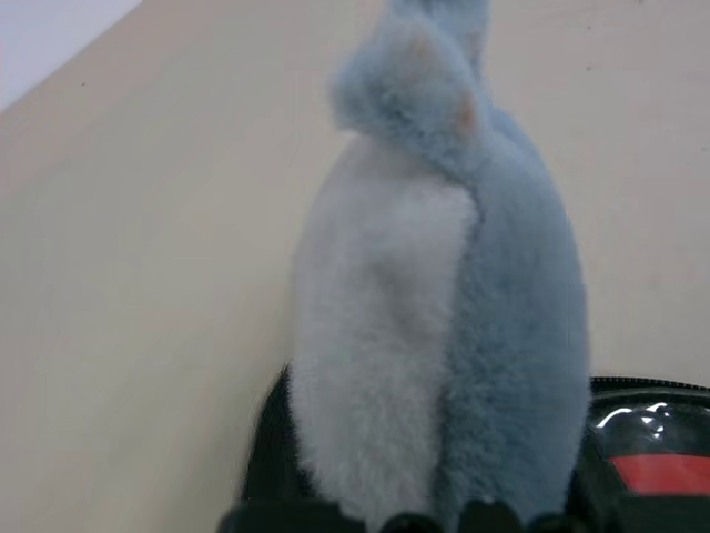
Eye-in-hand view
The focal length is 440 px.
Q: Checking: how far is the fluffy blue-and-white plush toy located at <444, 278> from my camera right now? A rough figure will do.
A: 5cm
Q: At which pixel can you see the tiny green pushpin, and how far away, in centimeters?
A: no tiny green pushpin in this image
